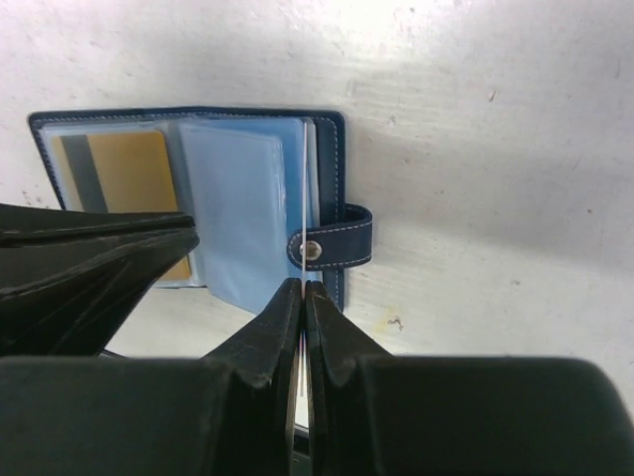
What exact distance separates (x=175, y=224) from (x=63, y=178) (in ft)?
0.218

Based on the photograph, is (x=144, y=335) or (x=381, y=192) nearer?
(x=381, y=192)

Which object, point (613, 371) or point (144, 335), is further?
point (144, 335)

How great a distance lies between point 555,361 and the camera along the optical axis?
3.4 centimetres

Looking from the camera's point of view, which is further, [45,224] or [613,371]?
[613,371]

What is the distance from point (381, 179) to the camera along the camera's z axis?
184mm

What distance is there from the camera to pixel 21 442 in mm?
29

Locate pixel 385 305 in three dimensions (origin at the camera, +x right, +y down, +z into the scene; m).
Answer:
(0.034, 0.034, 0.213)

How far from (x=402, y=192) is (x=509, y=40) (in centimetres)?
6.9

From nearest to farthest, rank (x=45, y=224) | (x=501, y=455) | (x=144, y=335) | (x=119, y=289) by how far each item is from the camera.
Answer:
(x=501, y=455)
(x=45, y=224)
(x=119, y=289)
(x=144, y=335)

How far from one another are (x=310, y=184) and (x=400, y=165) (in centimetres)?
3.9

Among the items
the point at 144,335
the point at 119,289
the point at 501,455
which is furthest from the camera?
the point at 144,335

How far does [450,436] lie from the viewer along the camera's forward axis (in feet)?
0.099

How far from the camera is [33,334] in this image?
5.72 inches

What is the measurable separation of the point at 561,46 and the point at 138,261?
0.566 ft

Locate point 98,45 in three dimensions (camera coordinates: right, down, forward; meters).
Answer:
(-0.107, -0.094, 0.201)

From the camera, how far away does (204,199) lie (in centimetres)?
19.6

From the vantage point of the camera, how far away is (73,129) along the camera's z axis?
191 mm

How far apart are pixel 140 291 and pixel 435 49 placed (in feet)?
0.502

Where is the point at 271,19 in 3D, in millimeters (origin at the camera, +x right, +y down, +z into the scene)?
(-19, -89, 169)

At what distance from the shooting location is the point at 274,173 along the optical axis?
0.568 ft

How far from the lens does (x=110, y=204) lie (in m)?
0.203

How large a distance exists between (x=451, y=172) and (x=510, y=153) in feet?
0.075
